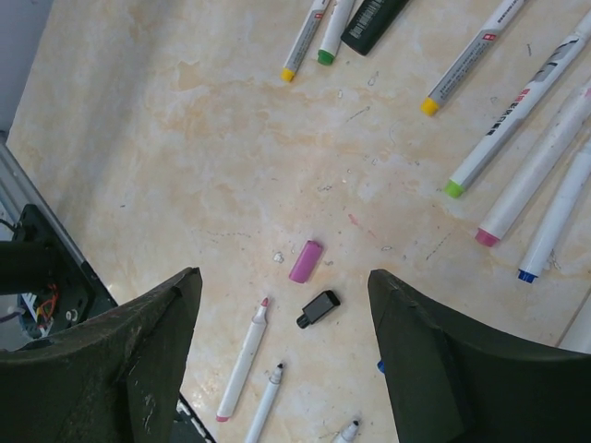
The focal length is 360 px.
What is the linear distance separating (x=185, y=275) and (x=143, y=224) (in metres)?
0.266

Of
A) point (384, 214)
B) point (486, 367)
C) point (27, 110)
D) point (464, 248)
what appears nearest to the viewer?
point (486, 367)

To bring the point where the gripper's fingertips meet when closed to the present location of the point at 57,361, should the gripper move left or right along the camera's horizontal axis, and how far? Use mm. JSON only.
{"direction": "left", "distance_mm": 34}

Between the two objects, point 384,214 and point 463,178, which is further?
point 384,214

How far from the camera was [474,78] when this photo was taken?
21.5cm

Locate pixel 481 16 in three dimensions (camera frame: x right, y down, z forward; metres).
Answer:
(0.112, -0.125, 0.215)

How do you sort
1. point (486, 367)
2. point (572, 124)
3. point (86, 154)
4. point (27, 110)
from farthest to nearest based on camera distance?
point (27, 110) → point (86, 154) → point (572, 124) → point (486, 367)

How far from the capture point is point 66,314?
40.3 centimetres

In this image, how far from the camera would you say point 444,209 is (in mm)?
220

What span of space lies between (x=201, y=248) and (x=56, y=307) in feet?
0.774

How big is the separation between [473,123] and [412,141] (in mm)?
36

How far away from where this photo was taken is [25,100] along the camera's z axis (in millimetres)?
529

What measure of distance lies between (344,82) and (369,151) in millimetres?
56

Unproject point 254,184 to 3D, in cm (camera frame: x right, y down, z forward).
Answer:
(-3.4, -3.3, 29.7)

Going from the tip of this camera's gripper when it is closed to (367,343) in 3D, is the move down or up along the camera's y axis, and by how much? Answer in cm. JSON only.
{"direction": "down", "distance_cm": 5.9}

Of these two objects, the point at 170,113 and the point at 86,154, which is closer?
the point at 170,113

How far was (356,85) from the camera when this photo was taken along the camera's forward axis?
254 mm

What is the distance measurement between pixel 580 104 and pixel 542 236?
6.8 centimetres

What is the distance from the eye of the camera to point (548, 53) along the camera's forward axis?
19.6 cm

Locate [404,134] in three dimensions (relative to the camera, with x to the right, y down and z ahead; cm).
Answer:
(7.1, -5.9, 23.5)

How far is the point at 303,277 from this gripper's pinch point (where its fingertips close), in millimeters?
114

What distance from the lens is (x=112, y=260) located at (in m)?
0.393

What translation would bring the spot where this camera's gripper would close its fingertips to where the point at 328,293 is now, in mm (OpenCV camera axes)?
(26, 27, 99)

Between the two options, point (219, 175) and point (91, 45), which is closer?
point (219, 175)

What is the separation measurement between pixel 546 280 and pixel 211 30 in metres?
0.330

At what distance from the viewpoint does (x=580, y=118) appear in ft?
0.590

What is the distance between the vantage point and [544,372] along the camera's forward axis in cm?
4.8
